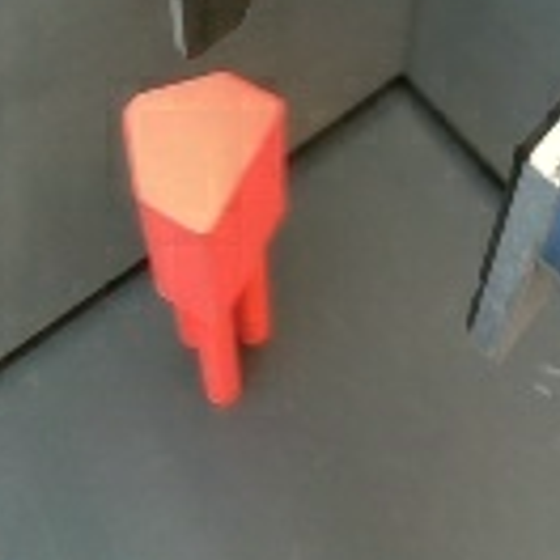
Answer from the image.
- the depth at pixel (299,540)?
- 26.7 cm
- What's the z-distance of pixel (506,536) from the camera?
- 26.5 cm
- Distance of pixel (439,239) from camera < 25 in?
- yes
